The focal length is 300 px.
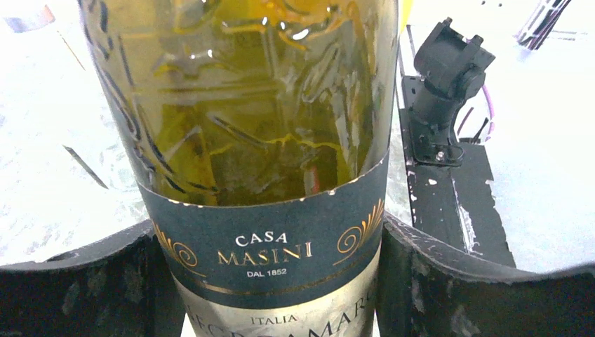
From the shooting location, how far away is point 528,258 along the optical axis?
36.1 centimetres

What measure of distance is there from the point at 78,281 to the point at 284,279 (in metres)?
0.044

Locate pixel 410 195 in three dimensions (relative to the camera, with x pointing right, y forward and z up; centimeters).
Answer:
(15.6, 41.2, -3.4)

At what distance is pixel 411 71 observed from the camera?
0.568 meters

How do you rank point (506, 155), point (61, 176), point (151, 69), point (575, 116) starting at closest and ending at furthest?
point (151, 69)
point (61, 176)
point (506, 155)
point (575, 116)

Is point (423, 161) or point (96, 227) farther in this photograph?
point (423, 161)

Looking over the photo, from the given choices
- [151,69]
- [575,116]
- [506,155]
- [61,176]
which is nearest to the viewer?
[151,69]

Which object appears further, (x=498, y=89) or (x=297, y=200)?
(x=498, y=89)

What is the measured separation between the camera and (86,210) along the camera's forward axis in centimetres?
38.8

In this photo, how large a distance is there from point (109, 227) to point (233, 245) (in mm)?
384

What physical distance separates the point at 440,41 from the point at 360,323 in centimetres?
39.2

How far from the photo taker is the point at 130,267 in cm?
8.2

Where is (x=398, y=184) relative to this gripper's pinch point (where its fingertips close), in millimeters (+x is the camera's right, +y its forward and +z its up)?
(148, 273, -3)

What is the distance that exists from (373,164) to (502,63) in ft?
2.247

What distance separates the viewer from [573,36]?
0.656 m

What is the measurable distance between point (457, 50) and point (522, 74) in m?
0.313

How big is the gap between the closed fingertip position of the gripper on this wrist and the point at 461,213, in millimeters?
332

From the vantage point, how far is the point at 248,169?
6.1cm

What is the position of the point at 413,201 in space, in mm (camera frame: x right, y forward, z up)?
(157, 406, -41)

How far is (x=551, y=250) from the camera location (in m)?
0.367

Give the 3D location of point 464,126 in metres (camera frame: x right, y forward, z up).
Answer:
(0.271, 0.486, 0.071)

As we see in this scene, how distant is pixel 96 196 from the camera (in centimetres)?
40.1

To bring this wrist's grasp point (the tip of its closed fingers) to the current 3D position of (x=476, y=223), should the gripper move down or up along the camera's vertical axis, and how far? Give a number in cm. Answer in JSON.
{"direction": "down", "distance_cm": 5.1}

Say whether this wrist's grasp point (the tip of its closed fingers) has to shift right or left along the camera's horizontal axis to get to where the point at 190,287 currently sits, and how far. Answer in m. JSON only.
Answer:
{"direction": "left", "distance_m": 0.022}

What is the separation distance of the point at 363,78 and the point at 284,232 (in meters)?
0.036

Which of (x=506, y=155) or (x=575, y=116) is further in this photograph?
(x=575, y=116)

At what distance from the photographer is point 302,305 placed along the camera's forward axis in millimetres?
77
